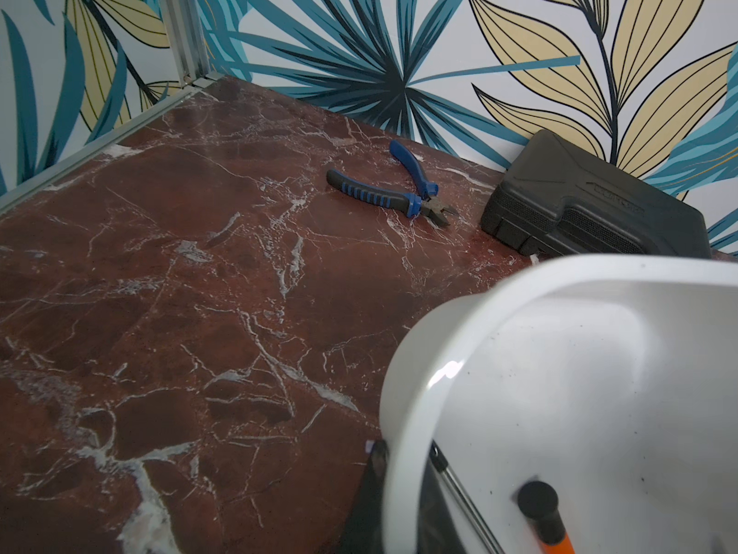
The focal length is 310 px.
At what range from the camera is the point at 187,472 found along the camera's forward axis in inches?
7.43

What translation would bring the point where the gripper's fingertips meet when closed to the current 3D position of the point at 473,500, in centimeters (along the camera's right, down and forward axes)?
(3.8, 4.5, 4.3)

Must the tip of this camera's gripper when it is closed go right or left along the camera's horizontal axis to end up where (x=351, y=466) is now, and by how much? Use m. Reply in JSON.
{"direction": "left", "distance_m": 0.019}

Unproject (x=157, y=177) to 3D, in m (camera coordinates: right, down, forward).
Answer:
(-0.204, -0.092, 0.325)

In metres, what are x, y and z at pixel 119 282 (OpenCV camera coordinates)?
(-0.186, 0.004, 0.253)

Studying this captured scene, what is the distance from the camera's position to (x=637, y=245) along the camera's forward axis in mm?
291

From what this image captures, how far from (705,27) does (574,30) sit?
0.135 metres

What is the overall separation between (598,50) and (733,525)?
1.425 ft

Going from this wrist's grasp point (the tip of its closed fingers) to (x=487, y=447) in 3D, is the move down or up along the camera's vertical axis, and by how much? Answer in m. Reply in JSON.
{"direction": "down", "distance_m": 0.025}

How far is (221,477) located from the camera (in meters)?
0.189

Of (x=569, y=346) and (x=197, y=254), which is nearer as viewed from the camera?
(x=569, y=346)

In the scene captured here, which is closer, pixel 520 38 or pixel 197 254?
pixel 197 254

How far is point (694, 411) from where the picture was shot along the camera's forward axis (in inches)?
5.26

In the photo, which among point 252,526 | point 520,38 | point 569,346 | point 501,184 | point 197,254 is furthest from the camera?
point 520,38

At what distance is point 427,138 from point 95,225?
40.3 cm

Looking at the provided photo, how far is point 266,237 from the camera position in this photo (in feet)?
0.983

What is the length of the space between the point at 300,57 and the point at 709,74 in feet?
1.689

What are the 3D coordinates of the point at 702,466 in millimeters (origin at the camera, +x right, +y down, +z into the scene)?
(161, 85, 135)

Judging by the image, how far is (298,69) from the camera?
462 millimetres

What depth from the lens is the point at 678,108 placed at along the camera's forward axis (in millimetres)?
356

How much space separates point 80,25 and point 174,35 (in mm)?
121

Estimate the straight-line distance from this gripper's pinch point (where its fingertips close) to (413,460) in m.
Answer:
0.030

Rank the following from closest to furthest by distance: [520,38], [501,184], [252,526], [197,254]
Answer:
[252,526] → [197,254] → [501,184] → [520,38]

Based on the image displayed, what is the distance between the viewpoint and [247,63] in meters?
0.480

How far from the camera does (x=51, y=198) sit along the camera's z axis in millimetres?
290

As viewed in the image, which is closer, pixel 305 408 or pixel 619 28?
pixel 305 408

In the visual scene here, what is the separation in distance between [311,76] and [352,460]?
0.470 m
